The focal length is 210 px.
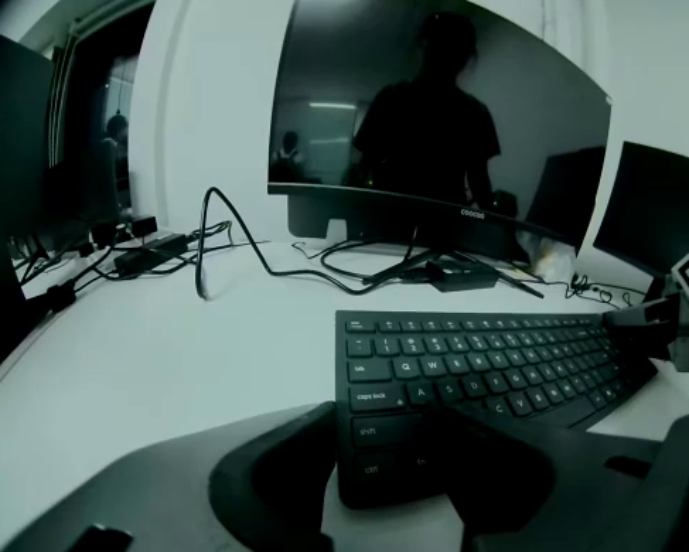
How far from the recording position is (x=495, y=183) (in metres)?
0.277

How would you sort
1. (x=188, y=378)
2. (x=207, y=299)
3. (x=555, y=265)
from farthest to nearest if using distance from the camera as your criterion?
1. (x=555, y=265)
2. (x=207, y=299)
3. (x=188, y=378)

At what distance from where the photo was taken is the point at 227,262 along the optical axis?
0.327m

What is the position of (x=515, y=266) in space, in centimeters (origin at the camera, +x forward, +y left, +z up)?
(41.1, -40.2, 3.2)

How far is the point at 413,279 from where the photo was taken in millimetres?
293

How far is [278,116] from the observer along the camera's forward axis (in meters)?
0.255

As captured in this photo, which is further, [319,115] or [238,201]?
[238,201]

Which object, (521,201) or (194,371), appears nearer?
(194,371)

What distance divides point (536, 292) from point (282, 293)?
420 mm

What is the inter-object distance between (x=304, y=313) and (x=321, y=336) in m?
0.039

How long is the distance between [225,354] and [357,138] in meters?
0.288

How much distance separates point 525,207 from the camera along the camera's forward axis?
28.6 centimetres

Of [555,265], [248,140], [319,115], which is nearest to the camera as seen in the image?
[319,115]

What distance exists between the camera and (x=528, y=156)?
0.252m

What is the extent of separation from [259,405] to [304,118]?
318mm

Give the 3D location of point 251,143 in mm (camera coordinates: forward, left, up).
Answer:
(439, 213, 296)

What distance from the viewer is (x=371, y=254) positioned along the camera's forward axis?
15.59 inches

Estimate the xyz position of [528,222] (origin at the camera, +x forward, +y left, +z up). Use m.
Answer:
(0.296, -0.321, 0.105)

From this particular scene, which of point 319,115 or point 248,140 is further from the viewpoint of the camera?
point 248,140

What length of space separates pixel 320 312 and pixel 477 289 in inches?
9.68

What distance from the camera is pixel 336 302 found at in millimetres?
237

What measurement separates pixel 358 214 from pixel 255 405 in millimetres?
353

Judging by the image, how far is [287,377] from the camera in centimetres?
13.9
